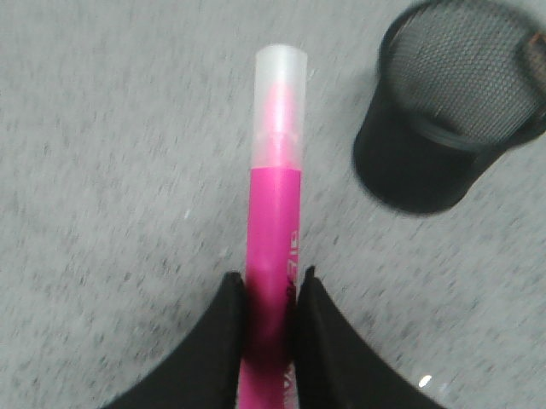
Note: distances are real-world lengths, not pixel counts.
Point column 510, row 302 and point column 101, row 227 are 26.0 cm apart.
The distance between the lens and point column 510, row 302 is 25.6 cm.
Measured from the camera, point column 189, row 126 is 30.8 cm away.
The distance between the lens and point column 252, row 108 is 31.3 cm.
The camera is separated from point column 359, row 328 by 25.1 cm.
Point column 514, row 115 is at a depth of 22.4 cm.
The distance from the camera to point column 101, row 227 comes out to 27.8 cm.
